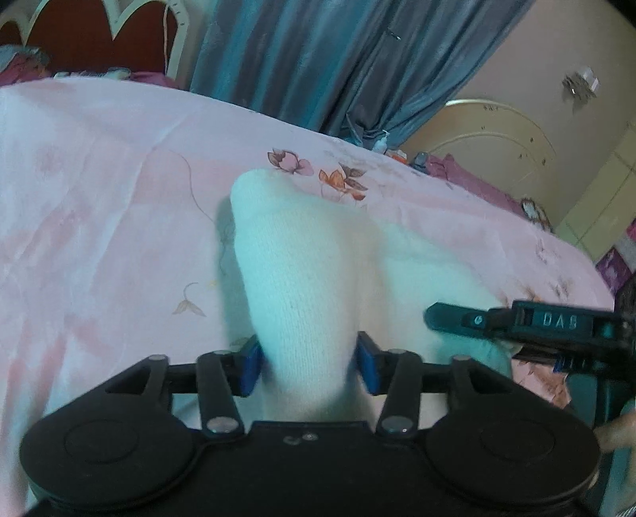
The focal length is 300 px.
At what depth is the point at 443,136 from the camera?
58.58 inches

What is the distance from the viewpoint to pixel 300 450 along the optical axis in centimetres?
5.3

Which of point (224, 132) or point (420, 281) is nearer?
point (420, 281)

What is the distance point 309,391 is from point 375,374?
0.031m

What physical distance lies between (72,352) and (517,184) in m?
2.445

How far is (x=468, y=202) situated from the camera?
499 mm

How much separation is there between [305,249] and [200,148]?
0.189 m

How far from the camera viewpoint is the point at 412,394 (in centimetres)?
7.6

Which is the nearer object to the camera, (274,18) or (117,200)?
(117,200)

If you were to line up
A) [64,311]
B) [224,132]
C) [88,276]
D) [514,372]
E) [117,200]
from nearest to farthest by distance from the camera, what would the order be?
1. [64,311]
2. [88,276]
3. [117,200]
4. [514,372]
5. [224,132]

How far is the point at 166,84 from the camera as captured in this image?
1.056 meters

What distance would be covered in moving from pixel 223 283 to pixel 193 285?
0.068 feet

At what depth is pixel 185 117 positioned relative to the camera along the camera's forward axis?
297mm

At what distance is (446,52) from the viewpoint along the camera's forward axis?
1.096 metres

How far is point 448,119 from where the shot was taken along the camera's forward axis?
1407 mm

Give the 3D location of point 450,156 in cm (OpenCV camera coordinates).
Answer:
(86.3, -69.7, 158.7)

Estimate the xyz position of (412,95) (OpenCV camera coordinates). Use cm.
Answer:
(54.0, -92.4, 130.9)
